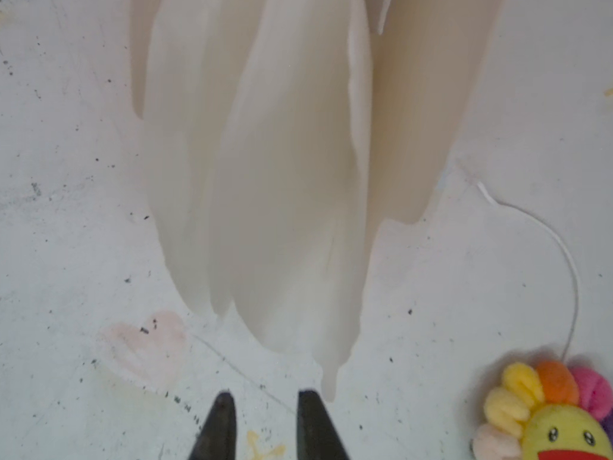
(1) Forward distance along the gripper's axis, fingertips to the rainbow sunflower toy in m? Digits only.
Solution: 0.038
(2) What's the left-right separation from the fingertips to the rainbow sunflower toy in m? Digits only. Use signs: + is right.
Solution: 0.121
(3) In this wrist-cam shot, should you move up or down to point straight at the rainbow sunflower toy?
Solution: down
